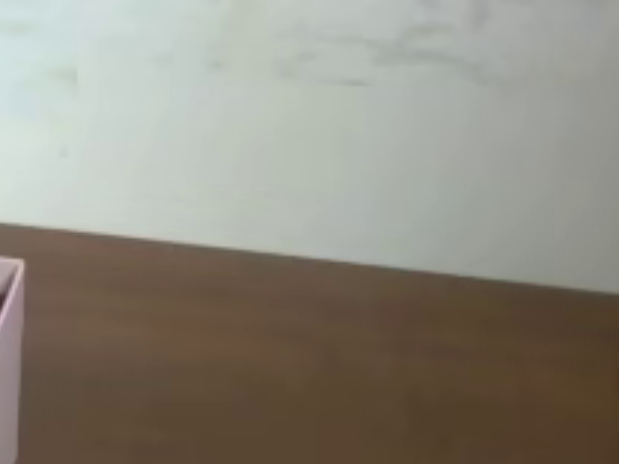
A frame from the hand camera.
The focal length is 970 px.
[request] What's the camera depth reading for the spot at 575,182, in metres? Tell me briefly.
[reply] About 0.644 m from the camera.
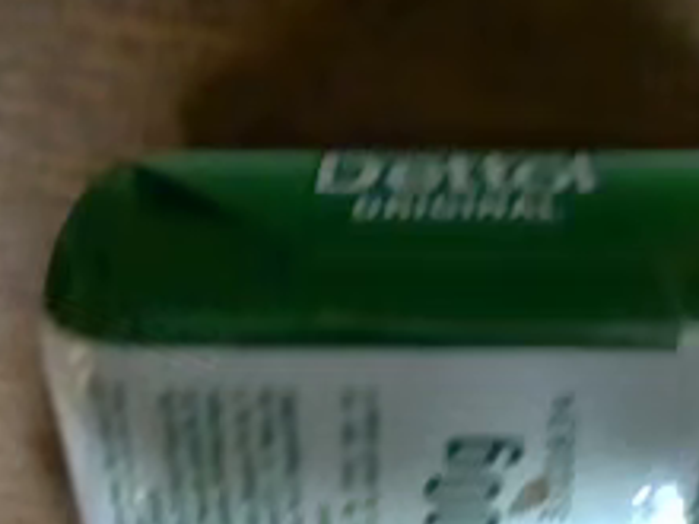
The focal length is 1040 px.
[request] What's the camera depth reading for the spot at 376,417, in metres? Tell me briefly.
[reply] About 0.065 m from the camera.
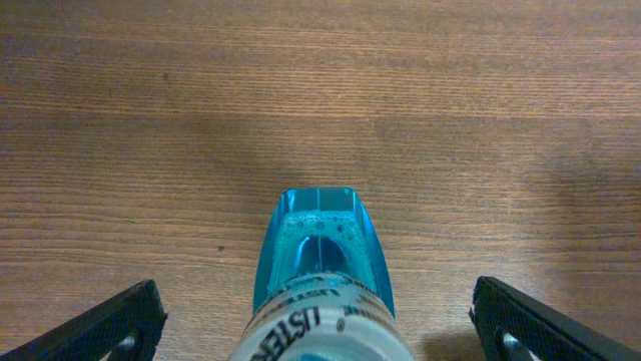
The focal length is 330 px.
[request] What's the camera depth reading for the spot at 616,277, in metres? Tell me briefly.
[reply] About 0.212 m from the camera.
